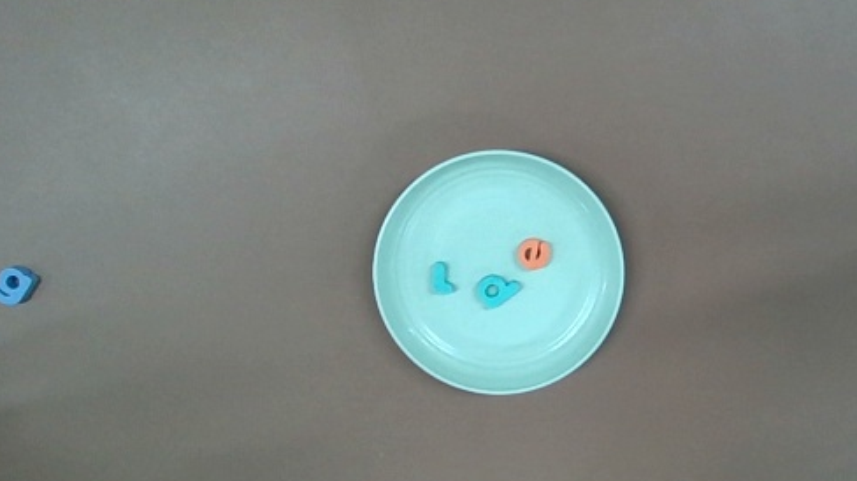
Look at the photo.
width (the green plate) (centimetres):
20.0
